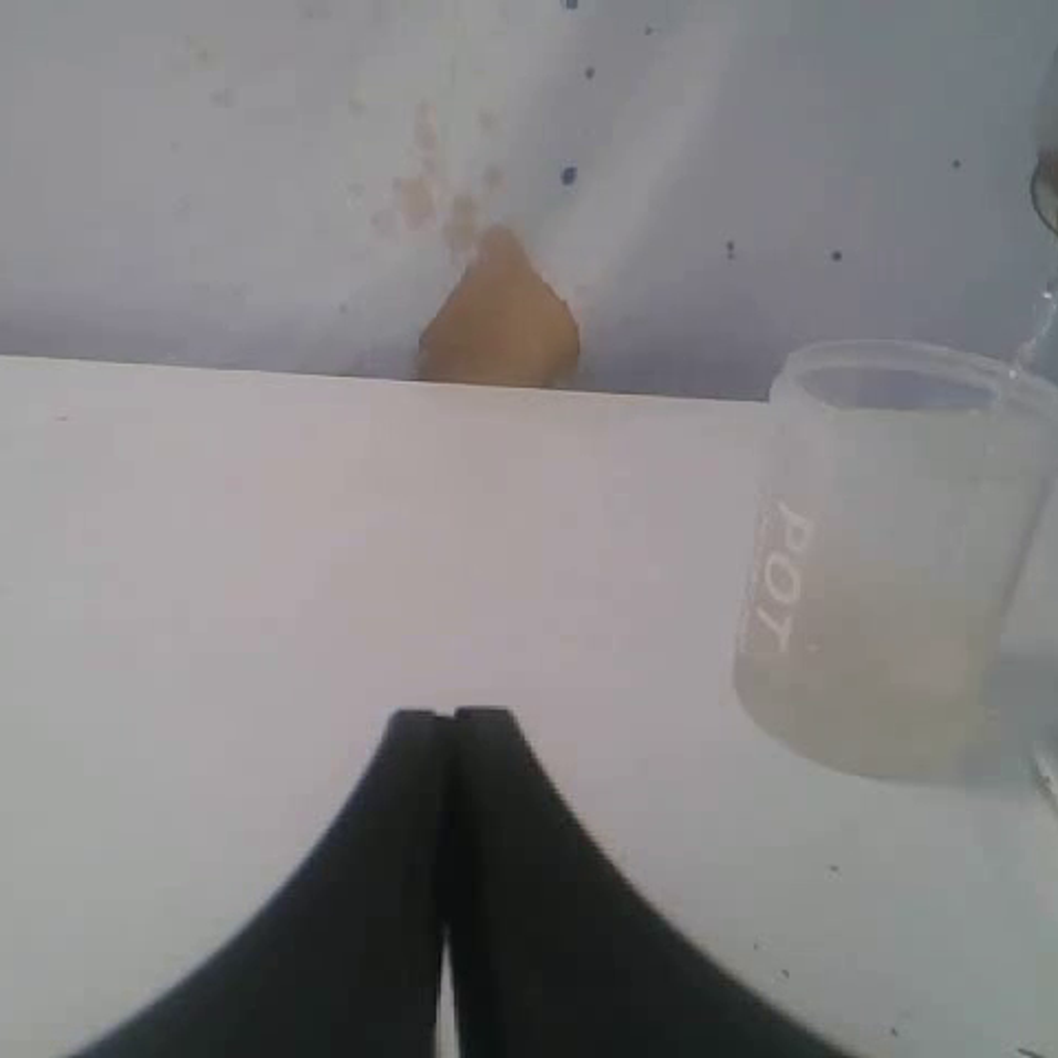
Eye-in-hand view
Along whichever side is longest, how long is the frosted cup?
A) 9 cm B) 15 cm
B
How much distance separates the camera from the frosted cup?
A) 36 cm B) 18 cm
A
